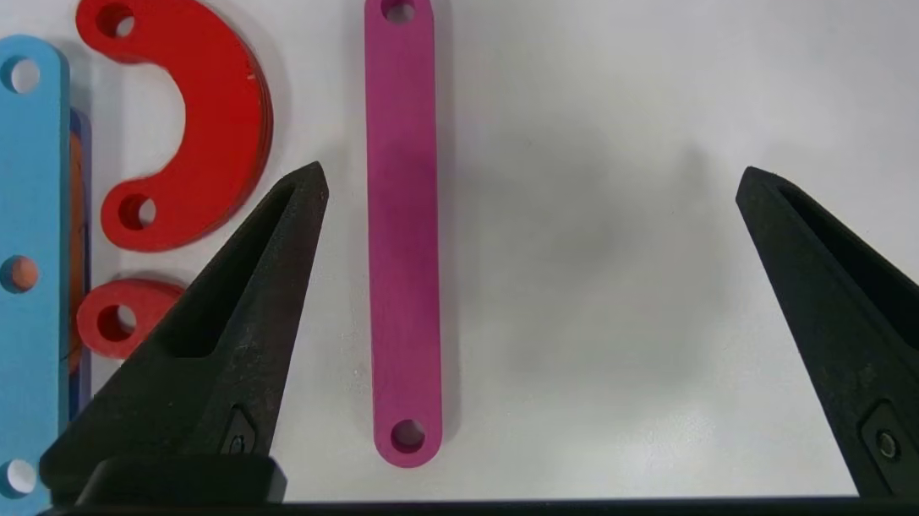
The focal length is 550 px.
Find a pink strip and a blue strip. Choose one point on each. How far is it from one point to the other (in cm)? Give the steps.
Pink strip: pixel (402, 221), depth ≈ 14.5 cm
Blue strip: pixel (19, 270), depth ≈ 13.7 cm
Difference across the image ≈ 9.8 cm
Depth difference = 14.5 - 13.7 = 0.8 cm
Straight-line distance = √(difference across the image² + depth difference²) = √(9.8² + 0.8²) = 9.8 cm
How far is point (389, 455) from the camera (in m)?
0.140
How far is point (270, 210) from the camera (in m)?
0.102
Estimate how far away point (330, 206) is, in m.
0.150
